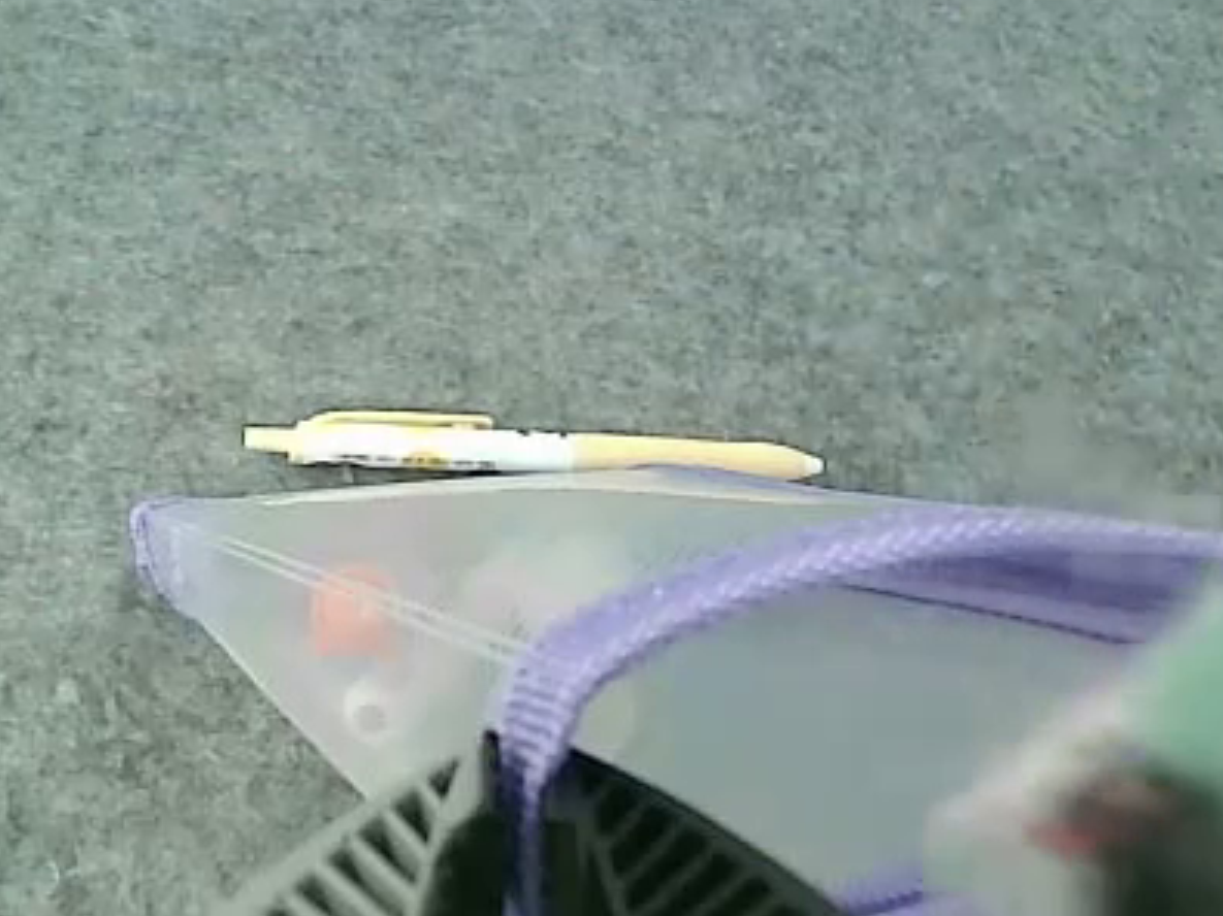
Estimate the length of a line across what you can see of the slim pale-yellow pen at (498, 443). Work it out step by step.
Physical size ≈ 14.7 cm
Edge pixels: (242, 434), (818, 456)
Size in pixels = √((818 - 242)² + (456 - 434)²) = 576 px
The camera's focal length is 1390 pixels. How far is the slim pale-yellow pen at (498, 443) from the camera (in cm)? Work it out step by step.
Depth = focal length · physical size / size in pixels = 1390 · 14.7 / 576 = 35.5 cm
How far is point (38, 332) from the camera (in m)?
0.327
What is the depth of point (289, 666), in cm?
30.0
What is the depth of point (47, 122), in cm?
35.4
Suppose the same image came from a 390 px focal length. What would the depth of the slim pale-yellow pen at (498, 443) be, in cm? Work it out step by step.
Depth = focal length · physical size / size in pixels = 390 · 14.7 / 576 = 10.0 cm
